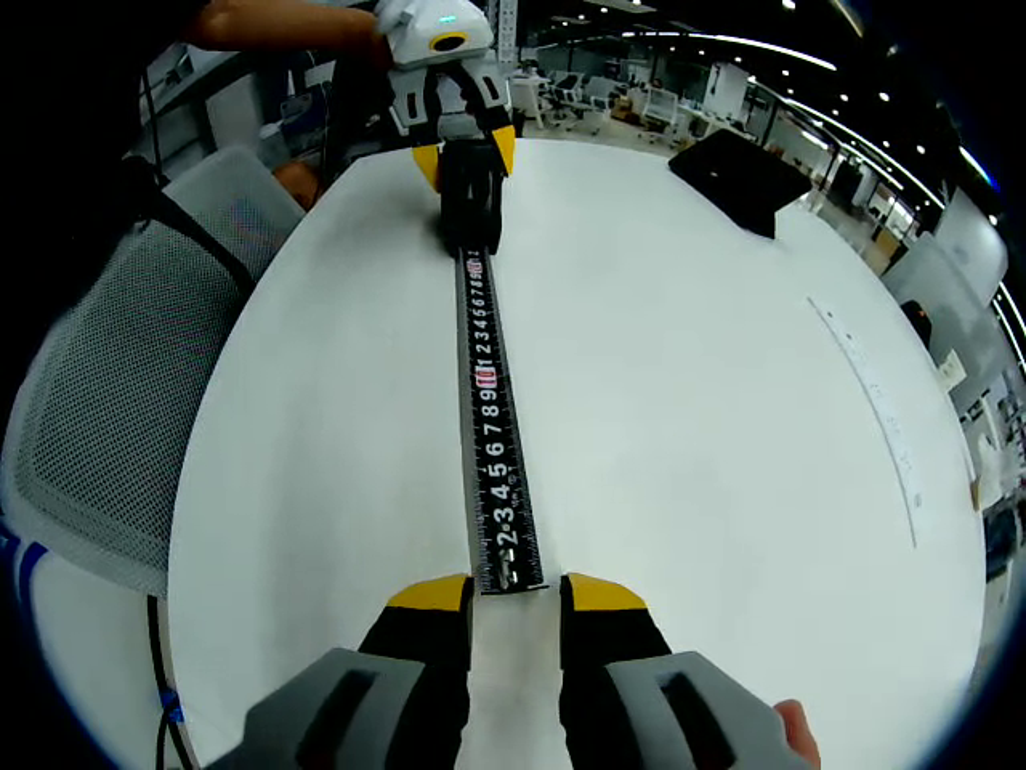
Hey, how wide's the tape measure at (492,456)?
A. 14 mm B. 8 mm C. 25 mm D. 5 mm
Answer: C
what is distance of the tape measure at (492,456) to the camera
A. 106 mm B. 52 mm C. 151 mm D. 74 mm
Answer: C
